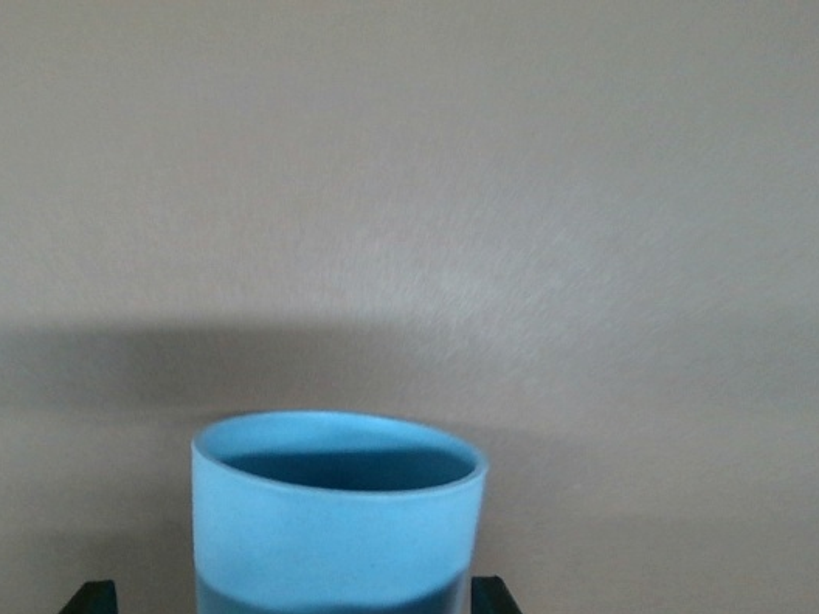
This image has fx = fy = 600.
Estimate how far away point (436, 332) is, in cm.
19.6
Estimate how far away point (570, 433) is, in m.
0.197
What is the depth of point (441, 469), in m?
0.184
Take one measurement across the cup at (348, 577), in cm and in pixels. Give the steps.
Physical size ~ 6.8 cm
Endpoints: (197, 577), (464, 577)
Size in pixels = 464 - 197 = 267 px
